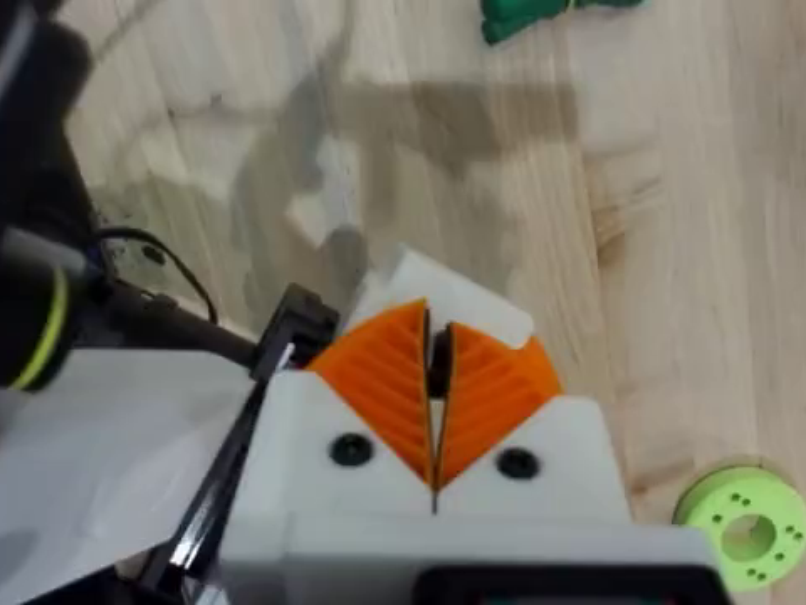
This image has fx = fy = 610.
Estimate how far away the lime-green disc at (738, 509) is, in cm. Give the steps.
Physical size: about 9.2 cm
Edge pixels: (707, 473), (790, 571)
Size in pixels = sqrt((790 - 707)^2 + (571 - 473)^2) = 128 px
Distance from the camera = focal length * physical size / size in pixels = 610 * 9.2 / 128 = 43.8 cm
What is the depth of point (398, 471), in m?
0.107
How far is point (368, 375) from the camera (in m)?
0.134
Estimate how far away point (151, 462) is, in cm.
18.8
